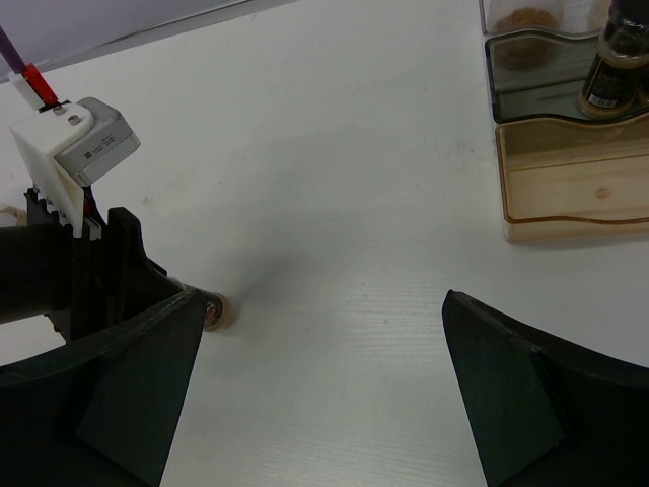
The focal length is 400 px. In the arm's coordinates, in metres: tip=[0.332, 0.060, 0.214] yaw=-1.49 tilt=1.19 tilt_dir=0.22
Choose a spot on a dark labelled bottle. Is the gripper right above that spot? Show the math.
Dark labelled bottle: at (611, 71)
Spot straight below the gripper: (410, 338)
Error right in the picture ≈ 0.165 m
Error up in the picture ≈ 0.174 m
Picture right, in the arm's axes = (cos(yaw), sin(yaw)) = (cos(-1.49), sin(-1.49)) = (0.081, -0.997)
Picture up, in the arm's axes = (-sin(yaw), cos(yaw)) = (0.997, 0.081)
Move = error right × picture right + error up × picture up = 0.165 × (0.081, -0.997) + 0.174 × (0.997, 0.081) = (0.187, -0.150) m
Target = tip + move = (0.332, 0.060) + (0.187, -0.150) = (0.519, -0.090) m
Distance to move = √(0.187² + (-0.150)²) = 0.240 m
Lined up (within 0.02 m)? 0.240 ≥ 0.02, so no
